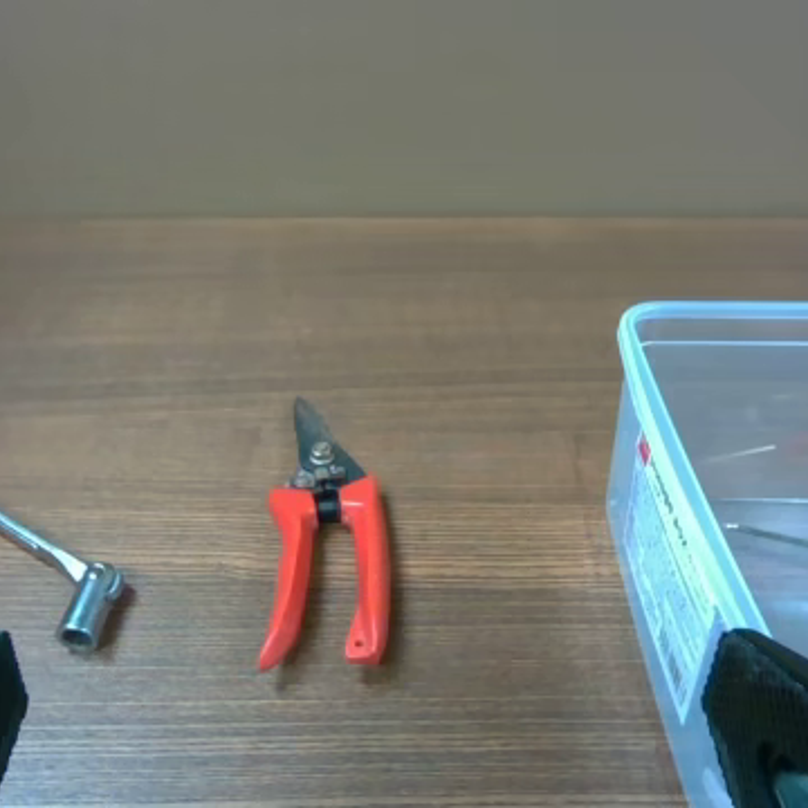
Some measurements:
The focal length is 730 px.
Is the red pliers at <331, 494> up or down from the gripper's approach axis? For pointing at the red pliers at <331, 494>, the required vertical shift in the gripper's own frame is down.
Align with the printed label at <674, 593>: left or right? I'd say right.
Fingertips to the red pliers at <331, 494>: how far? 24.3 cm, roughly.
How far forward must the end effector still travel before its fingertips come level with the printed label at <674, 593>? Approximately 9.6 cm.
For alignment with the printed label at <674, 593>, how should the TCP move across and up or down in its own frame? Move the gripper 8.9 cm right and 7.1 cm down.
